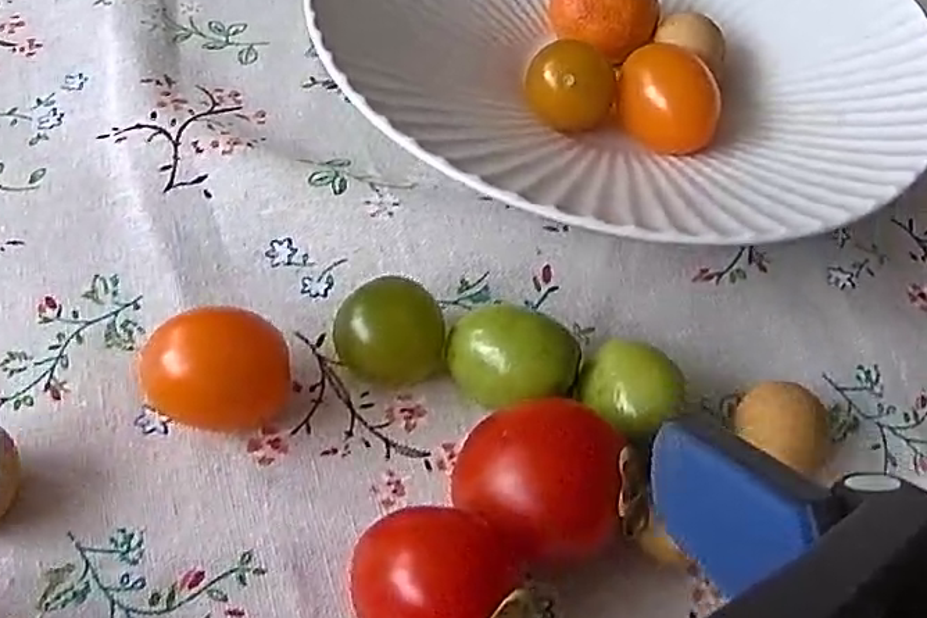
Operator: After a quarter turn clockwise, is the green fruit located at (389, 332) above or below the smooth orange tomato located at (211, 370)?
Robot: below
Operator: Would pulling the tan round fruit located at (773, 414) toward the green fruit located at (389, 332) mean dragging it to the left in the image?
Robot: yes
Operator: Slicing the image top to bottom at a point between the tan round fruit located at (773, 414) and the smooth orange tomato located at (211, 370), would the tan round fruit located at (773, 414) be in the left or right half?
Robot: right
